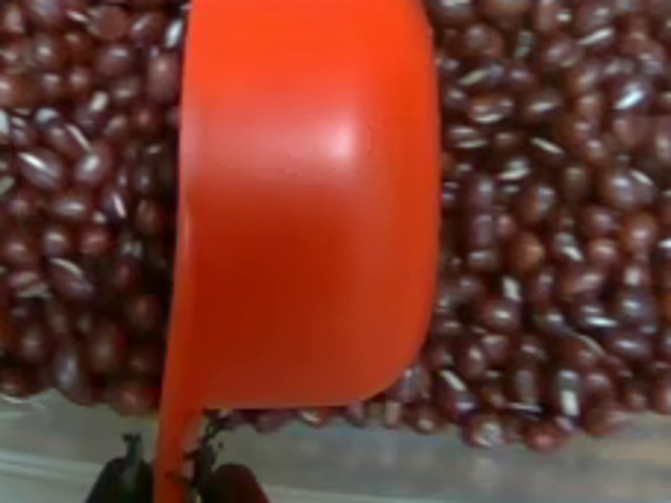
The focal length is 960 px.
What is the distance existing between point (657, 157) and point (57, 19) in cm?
9.8

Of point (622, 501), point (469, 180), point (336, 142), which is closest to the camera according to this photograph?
point (336, 142)

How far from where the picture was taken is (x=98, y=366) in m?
0.134

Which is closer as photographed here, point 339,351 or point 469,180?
point 339,351

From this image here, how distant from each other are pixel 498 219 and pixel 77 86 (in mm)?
71

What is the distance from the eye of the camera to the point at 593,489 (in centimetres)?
20.3

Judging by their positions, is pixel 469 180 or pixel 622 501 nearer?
pixel 469 180

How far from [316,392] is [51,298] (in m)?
0.047

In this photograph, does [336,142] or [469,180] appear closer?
[336,142]

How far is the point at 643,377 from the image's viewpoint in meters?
0.161

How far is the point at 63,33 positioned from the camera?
0.135 meters

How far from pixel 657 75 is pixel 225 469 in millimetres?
109

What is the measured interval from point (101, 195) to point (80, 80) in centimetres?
1.7

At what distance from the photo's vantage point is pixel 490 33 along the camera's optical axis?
0.159 m

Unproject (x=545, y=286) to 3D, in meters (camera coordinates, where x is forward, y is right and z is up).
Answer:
(0.160, 0.033, -0.005)

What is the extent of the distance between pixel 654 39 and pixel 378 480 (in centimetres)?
9.4

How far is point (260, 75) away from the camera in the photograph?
9.9cm

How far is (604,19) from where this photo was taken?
0.161 metres

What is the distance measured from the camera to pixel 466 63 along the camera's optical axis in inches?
6.26

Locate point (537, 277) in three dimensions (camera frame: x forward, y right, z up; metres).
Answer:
(0.160, 0.031, -0.004)

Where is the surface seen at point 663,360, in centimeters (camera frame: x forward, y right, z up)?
(16.1, 5.1, -1.7)

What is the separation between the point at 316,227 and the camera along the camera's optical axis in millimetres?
100

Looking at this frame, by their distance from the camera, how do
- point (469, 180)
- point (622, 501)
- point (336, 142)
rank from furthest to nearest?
point (622, 501)
point (469, 180)
point (336, 142)
